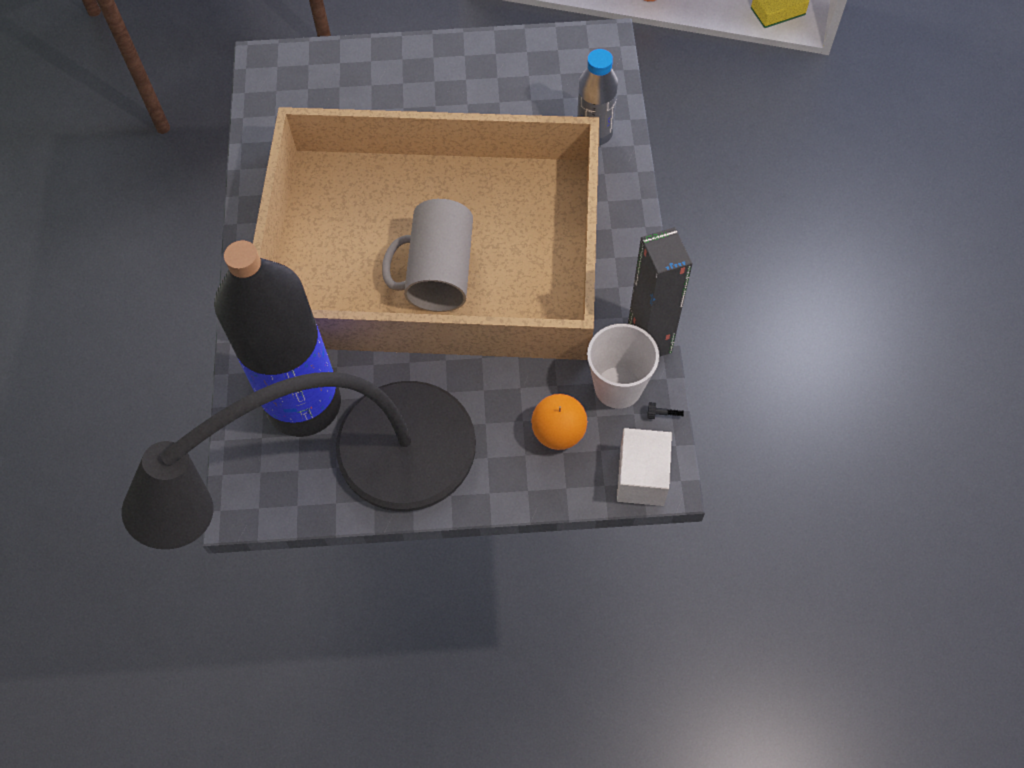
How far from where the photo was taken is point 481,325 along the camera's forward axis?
1.257 metres

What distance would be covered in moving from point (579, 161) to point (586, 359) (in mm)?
288

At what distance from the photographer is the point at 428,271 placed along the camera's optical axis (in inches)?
50.65

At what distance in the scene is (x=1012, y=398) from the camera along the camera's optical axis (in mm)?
1990

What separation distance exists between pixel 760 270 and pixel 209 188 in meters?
1.092

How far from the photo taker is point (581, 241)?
1.388 meters

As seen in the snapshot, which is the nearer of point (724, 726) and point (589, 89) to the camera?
point (589, 89)

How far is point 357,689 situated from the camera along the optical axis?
1780mm

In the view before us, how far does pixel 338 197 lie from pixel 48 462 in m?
0.887

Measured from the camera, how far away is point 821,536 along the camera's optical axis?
6.172 feet

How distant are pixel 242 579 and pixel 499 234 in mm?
820

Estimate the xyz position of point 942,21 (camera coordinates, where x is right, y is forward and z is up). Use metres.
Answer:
(0.920, 2.391, 0.775)

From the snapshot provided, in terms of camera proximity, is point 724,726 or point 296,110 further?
point 724,726

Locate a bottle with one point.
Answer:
(275, 337)

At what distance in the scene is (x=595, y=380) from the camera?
1.242m

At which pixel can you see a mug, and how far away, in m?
(435,256), 1.295 m

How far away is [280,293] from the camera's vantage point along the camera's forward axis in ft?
3.479

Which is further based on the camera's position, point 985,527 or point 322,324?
point 985,527

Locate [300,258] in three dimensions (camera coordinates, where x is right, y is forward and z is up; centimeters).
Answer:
(-26.2, 138.4, 15.5)
